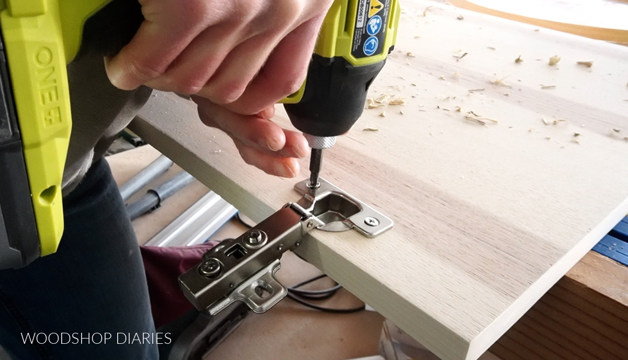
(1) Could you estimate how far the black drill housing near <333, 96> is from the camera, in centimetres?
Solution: 35 centimetres.
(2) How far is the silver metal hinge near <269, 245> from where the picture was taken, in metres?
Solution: It's about 0.34 metres away.
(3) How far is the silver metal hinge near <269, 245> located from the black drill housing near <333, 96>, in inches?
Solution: Around 4 inches, point to point.
